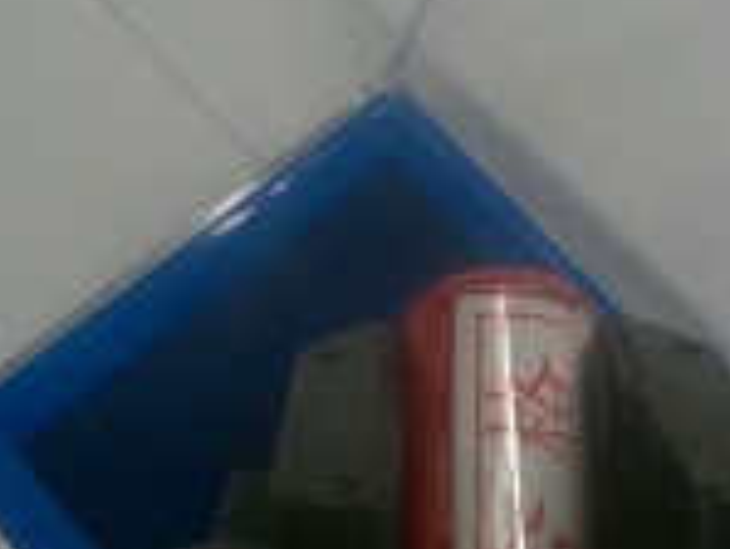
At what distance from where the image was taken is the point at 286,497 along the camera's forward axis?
0.253 feet

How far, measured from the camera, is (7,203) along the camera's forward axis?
6.65 inches

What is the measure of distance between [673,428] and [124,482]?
79 mm

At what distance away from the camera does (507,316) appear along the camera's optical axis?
0.10 metres

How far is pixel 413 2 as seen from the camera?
18.7cm

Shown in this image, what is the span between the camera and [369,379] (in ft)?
0.32

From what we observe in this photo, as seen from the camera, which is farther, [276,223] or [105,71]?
[105,71]

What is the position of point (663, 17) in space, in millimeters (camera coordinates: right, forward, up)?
(53, 188, 45)

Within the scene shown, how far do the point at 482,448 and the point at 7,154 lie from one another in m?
0.11

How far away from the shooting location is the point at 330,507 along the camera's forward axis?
7.6 cm

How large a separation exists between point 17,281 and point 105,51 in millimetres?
43

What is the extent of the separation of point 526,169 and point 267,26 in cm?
5.0

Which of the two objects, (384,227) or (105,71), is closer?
(384,227)

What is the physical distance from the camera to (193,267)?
14.8 cm

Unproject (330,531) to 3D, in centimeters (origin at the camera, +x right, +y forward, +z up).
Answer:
(-0.2, 7.6, -1.9)

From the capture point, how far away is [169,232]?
0.551 ft

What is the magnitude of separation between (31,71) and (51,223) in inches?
1.10

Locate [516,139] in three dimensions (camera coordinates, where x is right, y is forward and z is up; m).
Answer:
(0.025, 0.177, 0.022)

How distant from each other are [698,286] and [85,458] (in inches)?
3.83

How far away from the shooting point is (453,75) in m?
0.18
